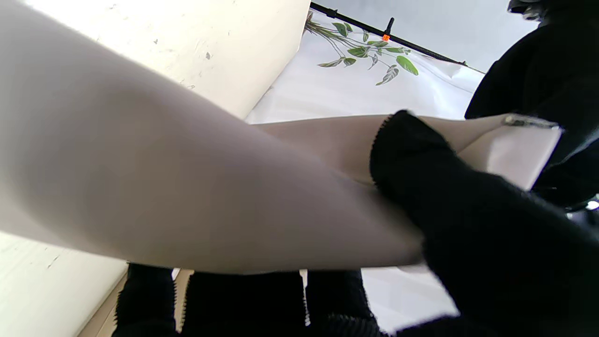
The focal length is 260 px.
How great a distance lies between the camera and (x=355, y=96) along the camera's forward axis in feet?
2.42

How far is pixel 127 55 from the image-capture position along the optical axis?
236 mm

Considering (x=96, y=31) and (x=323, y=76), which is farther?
(x=323, y=76)

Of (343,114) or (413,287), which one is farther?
(343,114)

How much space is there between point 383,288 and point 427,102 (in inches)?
21.75

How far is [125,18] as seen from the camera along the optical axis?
22.0 centimetres

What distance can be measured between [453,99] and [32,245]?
0.95 metres

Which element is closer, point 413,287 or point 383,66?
point 413,287

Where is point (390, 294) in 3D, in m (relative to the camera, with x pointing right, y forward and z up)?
(0.174, 0.437, -0.218)

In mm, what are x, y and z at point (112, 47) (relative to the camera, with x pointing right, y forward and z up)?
(-153, 219, 104)

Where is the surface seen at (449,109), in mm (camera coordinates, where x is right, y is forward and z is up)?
(464, 737, 170)

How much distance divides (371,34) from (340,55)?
0.19 meters

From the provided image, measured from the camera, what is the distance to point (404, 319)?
418 millimetres

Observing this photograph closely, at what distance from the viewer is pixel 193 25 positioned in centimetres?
30.7

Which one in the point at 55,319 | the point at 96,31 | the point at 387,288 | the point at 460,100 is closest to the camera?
the point at 96,31

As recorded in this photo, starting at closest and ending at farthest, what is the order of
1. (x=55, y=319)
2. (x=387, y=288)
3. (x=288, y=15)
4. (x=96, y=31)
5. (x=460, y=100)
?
(x=96, y=31), (x=55, y=319), (x=387, y=288), (x=288, y=15), (x=460, y=100)

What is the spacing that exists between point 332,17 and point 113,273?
1.01 meters

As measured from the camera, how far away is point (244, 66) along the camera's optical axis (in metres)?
0.49

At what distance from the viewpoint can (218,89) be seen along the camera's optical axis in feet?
1.45

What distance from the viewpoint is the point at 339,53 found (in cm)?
84.9

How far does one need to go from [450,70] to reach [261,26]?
2.356 ft

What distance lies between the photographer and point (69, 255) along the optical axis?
0.27 meters
